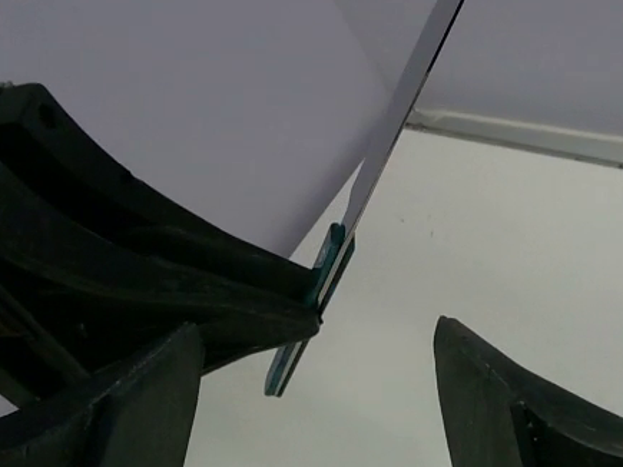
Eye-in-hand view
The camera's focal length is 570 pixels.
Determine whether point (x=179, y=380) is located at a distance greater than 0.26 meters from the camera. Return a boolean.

false

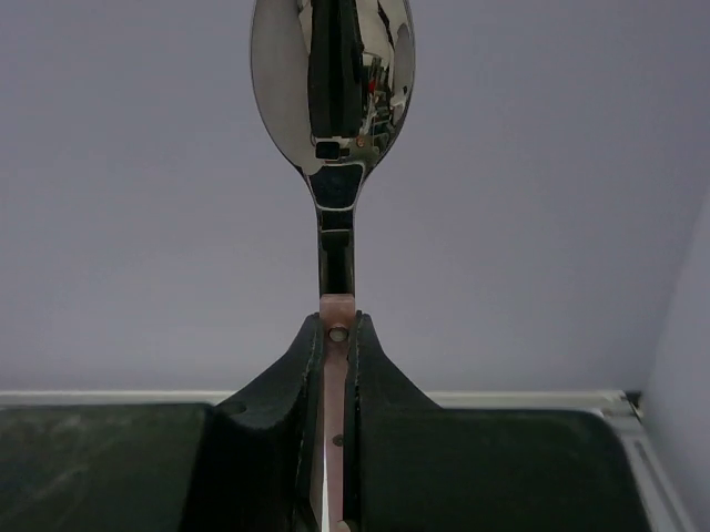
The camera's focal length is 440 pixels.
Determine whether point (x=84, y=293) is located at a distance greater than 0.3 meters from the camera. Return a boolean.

true

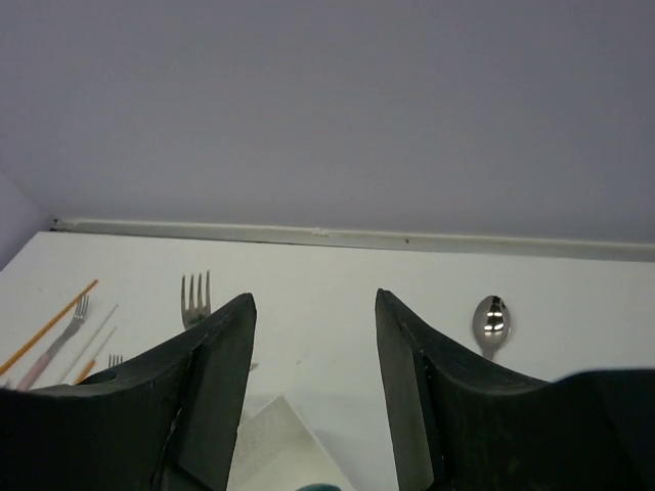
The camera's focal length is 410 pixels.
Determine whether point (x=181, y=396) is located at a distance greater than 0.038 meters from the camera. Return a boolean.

true

